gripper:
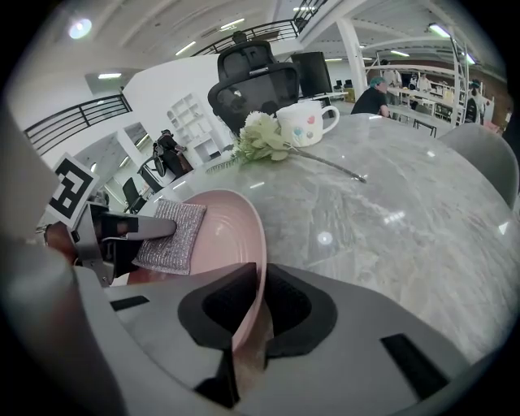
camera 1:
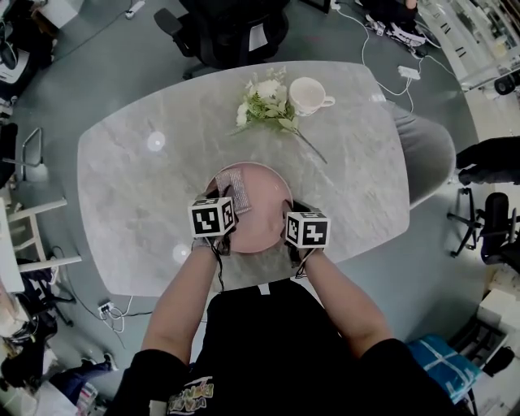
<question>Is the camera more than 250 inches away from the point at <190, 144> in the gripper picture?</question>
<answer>Nope.</answer>
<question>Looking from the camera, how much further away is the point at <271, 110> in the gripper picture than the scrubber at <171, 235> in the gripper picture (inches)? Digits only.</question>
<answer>17.3</answer>
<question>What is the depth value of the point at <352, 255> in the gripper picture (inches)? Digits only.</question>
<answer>3.6</answer>
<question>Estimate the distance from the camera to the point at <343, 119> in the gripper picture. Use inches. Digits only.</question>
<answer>12.1</answer>
